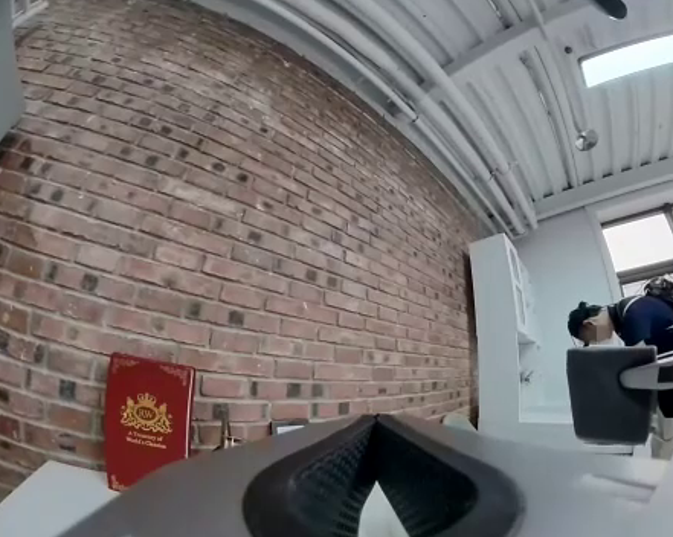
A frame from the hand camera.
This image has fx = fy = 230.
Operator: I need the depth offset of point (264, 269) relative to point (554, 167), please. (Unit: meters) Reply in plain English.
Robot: Approximately -1.043 m.
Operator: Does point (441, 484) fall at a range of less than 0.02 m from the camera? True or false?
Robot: false
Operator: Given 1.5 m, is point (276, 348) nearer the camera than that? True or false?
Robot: true
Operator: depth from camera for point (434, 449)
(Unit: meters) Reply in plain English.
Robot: 0.060 m from the camera.
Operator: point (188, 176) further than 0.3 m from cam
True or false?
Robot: true
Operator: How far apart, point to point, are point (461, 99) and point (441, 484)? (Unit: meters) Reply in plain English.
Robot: Best guess: 1.702 m.
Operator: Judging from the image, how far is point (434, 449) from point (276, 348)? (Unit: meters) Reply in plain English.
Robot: Approximately 0.607 m.
